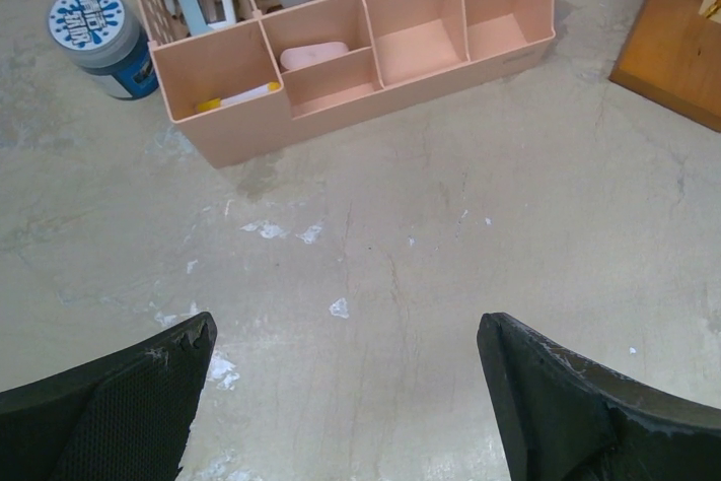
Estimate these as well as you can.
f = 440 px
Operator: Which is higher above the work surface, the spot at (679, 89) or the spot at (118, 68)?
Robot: the spot at (118, 68)
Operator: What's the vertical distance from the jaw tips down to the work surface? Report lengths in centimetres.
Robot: 22.6cm
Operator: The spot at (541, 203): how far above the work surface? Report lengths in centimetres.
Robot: 0.0cm
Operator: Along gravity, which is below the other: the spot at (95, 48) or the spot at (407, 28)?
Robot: the spot at (407, 28)
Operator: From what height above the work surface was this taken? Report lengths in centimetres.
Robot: 37.6cm
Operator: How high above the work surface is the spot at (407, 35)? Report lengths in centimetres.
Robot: 2.7cm
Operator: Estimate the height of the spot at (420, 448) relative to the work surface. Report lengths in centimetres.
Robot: 0.0cm
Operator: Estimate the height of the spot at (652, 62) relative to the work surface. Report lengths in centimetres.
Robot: 2.0cm
